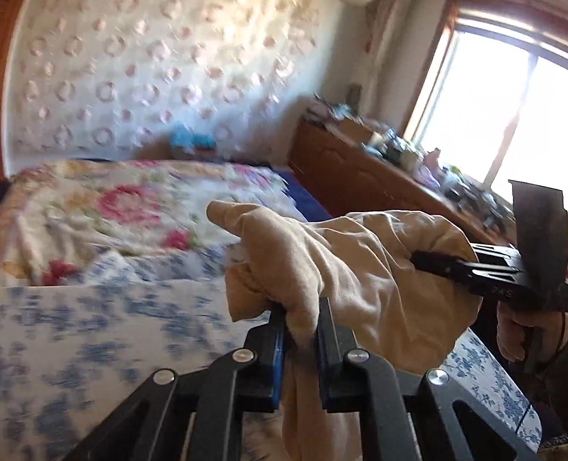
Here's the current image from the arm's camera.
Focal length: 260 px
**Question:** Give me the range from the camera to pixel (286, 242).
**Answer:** 10.1 cm

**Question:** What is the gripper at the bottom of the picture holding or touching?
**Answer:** A piece of beige cloth

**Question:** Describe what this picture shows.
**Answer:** Black grippers hold up a piece of beige fabric over a bed with floral bedding, beside a cluttered wooden ledge and a bright window.

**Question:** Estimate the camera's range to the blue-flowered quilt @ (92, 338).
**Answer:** 18.5 cm

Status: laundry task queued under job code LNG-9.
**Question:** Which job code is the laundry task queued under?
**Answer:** LNG-9

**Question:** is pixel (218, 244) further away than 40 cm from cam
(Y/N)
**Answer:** Y

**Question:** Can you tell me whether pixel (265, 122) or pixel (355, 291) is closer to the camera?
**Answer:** pixel (355, 291)

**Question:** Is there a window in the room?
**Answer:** Yes, there is a bright window on the right.

